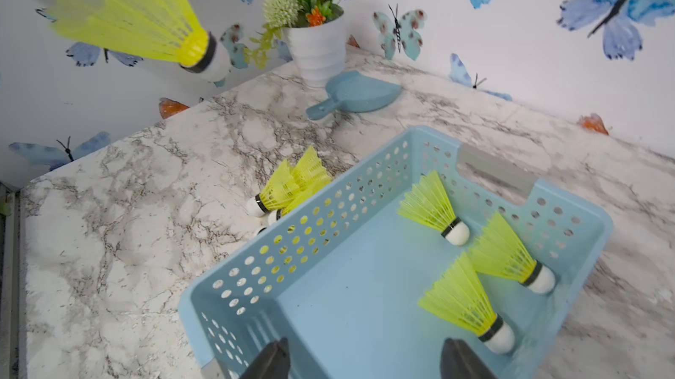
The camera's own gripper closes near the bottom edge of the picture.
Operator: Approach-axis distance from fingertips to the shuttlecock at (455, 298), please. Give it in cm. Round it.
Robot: About 12 cm along the axis.
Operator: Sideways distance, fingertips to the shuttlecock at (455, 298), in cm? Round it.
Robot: 8 cm to the right, more or less.
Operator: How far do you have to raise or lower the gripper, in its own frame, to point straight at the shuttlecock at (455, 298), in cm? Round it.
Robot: You'd move 9 cm down.
